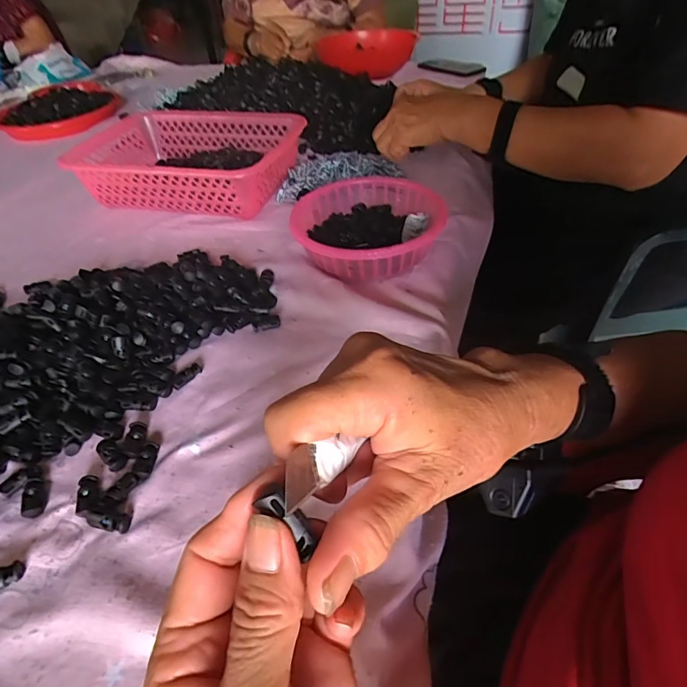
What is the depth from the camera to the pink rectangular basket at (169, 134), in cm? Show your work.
Opposite edges: (59, 158), (290, 168)
True span across the view ≈ 33.9 cm
Span in the image = √((290 − 59)² + (168 − 158)²) = 231 px
Focal length ≈ 450 px
Distance from the camera = focal length × true span ÷ span in the image = 450 × 33.9 ÷ 231 = 66.0 cm
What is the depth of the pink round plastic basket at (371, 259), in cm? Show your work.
Opposite edges: (290, 231), (447, 209)
True span across the view ≈ 18.3 cm
Span in the image = √((447 − 290)² + (231 − 209)²) = 159 px
Distance from the camera = focal length × true span ÷ span in the image = 450 × 18.3 ÷ 159 = 51.8 cm
